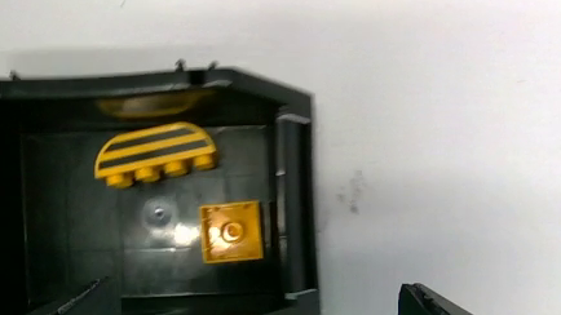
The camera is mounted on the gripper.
(1) Next: overall length of the yellow lego at (171, 149).
A. 28.8 centimetres
B. 13.5 centimetres
C. 6.3 centimetres
D. 61.7 centimetres
Solution: C
(2) what is distance of the black container at (18, 221) to the camera
A. 43.1 centimetres
B. 28.7 centimetres
Solution: B
(3) Can you measure the black container at (18, 221) to the yellow lego at (171, 149)?
A. 18.9 centimetres
B. 10.2 centimetres
Solution: B
